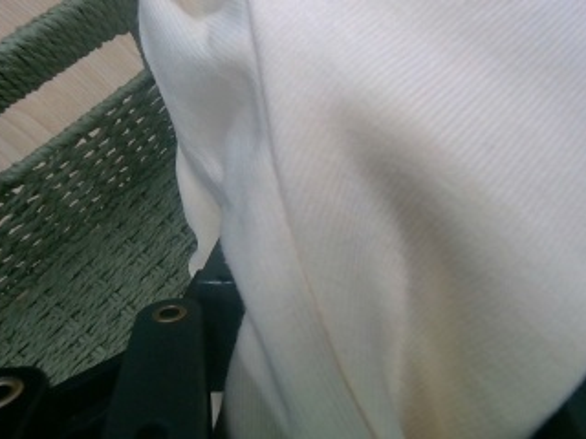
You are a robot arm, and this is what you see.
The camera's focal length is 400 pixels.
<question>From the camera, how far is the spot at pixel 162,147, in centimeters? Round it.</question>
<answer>24 centimeters</answer>
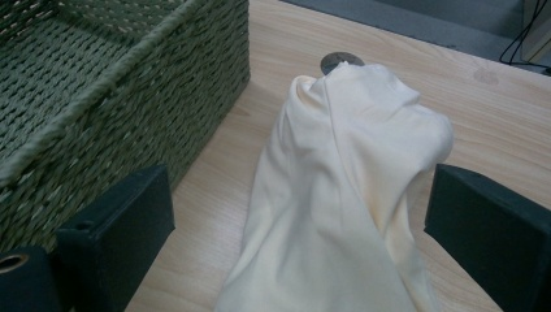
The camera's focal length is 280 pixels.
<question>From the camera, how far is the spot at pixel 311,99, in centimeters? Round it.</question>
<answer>19 centimeters</answer>
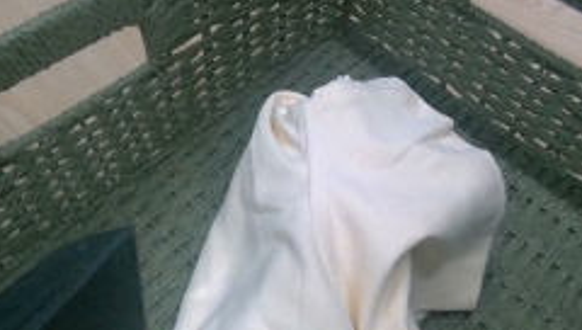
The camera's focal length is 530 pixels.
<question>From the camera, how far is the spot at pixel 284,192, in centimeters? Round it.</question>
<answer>22 centimeters</answer>
